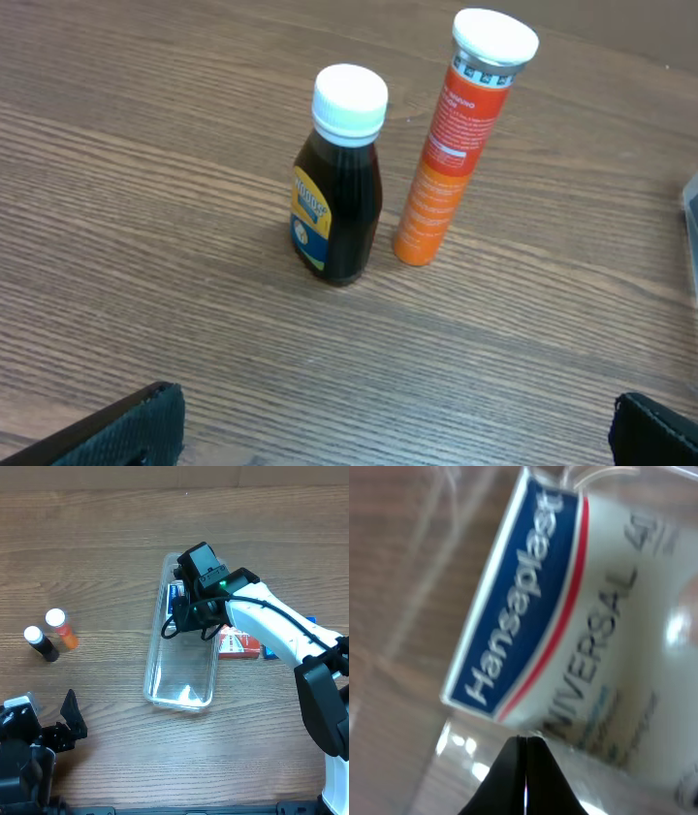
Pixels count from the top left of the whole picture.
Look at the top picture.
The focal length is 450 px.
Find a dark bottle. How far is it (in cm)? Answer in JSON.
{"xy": [336, 194], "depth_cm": 20.1}
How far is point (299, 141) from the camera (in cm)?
32.0
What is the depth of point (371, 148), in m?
0.195
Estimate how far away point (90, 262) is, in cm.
23.0
